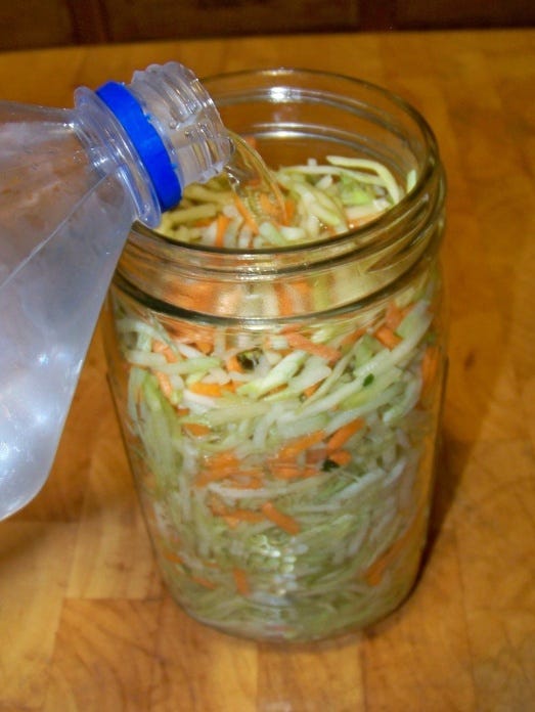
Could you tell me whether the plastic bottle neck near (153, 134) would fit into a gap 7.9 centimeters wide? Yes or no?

Yes.

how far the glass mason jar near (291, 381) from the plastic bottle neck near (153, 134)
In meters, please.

Roughly 0.079 meters in a straight line.

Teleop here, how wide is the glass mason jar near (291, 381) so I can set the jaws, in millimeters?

About 96 millimeters.

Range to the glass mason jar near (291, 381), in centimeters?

I'd say 39.6 centimeters.

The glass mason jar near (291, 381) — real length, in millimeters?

Probably 165 millimeters.

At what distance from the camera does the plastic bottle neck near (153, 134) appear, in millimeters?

Close to 364 millimeters.

